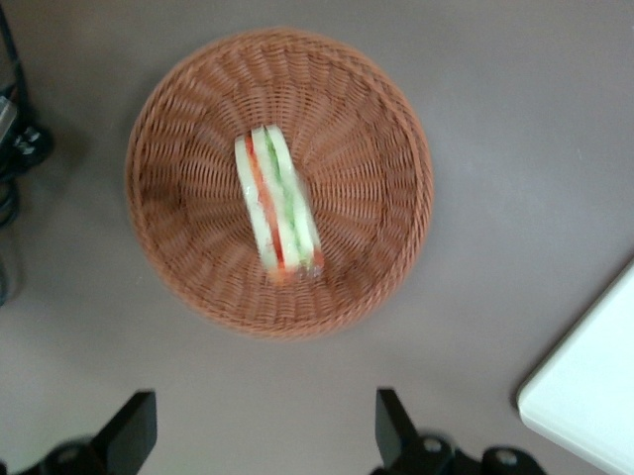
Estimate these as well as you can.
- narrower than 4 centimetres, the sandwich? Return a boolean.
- false
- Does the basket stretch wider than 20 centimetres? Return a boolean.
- true
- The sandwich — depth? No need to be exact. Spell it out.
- thirty-three centimetres
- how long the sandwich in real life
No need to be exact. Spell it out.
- fourteen centimetres
